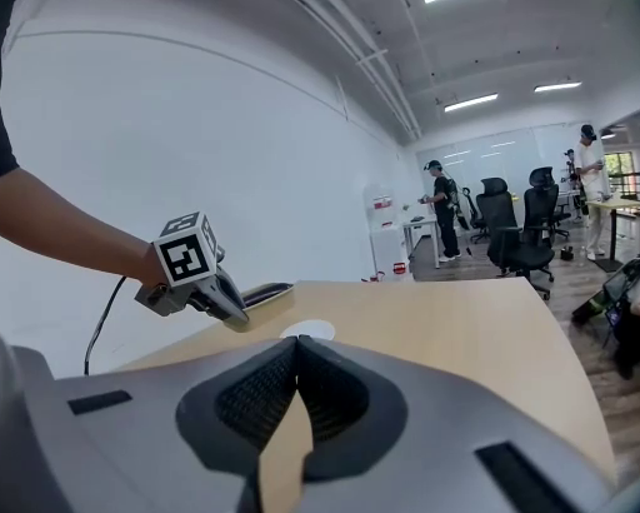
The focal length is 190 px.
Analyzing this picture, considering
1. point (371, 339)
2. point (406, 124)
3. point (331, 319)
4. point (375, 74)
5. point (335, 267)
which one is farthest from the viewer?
point (406, 124)

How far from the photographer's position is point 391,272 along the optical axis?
1879mm

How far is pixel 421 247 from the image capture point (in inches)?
158.94

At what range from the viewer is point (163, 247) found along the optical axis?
18.9cm

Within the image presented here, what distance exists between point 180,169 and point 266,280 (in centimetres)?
61.9

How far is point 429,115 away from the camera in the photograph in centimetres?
360.3

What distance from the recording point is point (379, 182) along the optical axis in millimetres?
2328

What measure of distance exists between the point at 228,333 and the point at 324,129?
1.567 meters

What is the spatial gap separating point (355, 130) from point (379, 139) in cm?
98.1

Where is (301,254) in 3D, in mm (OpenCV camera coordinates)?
(-105, -10, 1097)

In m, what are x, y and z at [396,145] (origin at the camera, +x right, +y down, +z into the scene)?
(1.746, -2.400, 3.649)

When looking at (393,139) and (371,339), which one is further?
(393,139)

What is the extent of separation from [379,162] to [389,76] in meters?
1.153

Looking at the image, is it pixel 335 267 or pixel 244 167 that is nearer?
pixel 244 167

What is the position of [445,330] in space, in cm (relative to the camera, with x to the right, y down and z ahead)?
(29.3, 17.5, 39.1)

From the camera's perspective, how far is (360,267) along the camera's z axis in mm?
1714

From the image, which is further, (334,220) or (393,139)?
(393,139)

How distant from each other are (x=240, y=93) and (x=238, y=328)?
1122 mm

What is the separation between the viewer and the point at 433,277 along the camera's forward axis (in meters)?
2.429

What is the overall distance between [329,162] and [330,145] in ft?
0.593

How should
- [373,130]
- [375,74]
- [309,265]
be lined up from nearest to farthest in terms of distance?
1. [309,265]
2. [375,74]
3. [373,130]

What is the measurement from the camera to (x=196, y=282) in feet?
0.757

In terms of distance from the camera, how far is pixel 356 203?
172.1 centimetres
